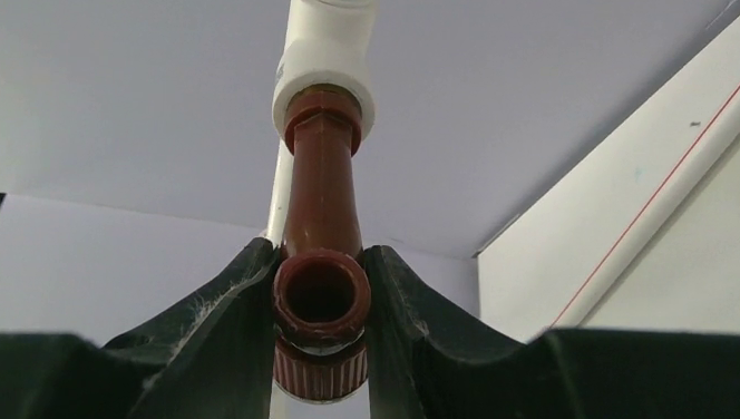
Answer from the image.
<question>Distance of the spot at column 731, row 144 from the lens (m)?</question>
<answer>About 0.456 m.</answer>
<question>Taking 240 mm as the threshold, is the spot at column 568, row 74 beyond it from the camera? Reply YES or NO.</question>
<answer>YES.</answer>
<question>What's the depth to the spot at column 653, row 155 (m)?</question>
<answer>About 0.547 m.</answer>
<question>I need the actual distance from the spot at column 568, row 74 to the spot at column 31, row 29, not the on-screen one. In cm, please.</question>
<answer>About 62.1 cm.</answer>
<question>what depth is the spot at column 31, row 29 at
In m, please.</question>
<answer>About 0.512 m.</answer>
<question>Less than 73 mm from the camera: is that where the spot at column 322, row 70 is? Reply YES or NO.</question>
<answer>NO.</answer>
